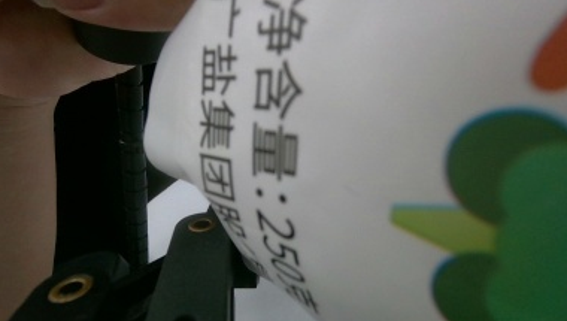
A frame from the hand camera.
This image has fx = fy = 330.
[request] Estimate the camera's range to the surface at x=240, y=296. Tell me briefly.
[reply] Maybe 0.217 m.
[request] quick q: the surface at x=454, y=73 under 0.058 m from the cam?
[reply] Yes
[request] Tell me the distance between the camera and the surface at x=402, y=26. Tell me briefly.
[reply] Close to 0.046 m.
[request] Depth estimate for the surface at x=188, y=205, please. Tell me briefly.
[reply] I'd say 0.332 m.
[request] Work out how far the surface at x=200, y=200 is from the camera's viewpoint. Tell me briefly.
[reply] Around 0.327 m.
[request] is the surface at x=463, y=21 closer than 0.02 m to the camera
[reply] No
